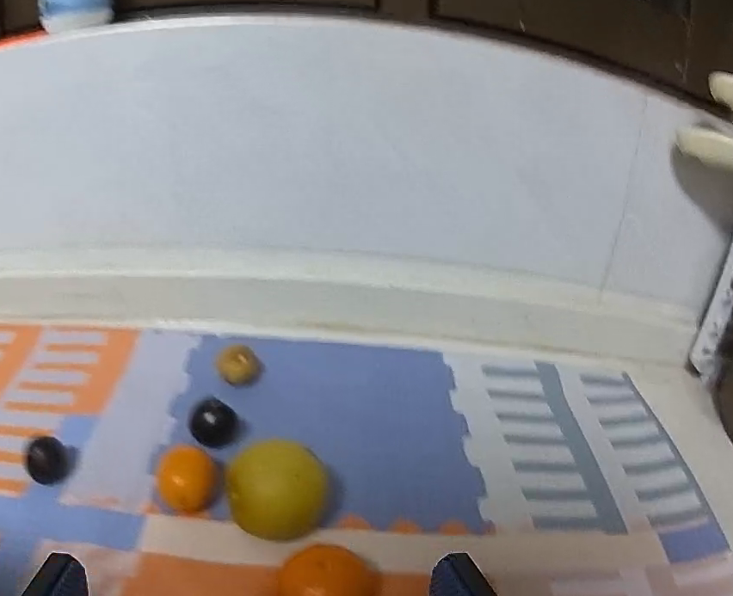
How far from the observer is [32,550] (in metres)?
0.202

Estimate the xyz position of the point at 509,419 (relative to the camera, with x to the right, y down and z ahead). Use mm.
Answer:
(102, 80, 356)

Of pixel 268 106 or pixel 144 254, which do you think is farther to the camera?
pixel 144 254

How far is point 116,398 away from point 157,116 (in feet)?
0.696

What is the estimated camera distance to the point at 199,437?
0.286 metres

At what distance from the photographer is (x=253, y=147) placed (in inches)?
15.10

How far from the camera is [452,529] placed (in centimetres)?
26.2

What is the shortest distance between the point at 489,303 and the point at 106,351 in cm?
30.8

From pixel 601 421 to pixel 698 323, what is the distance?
209mm

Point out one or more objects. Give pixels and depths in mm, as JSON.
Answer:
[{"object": "yellow pear", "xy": [277, 489], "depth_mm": 223}]

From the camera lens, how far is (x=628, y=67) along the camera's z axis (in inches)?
16.97

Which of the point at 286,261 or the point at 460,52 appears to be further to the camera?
the point at 286,261

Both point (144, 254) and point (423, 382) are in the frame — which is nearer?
point (423, 382)

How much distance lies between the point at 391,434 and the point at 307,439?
0.054 metres

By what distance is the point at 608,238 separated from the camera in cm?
43.6

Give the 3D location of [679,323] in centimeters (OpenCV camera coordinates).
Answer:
(31.4, 0.8, 46.5)

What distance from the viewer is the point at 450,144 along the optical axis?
394mm

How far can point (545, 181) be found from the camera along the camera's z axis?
41.1cm
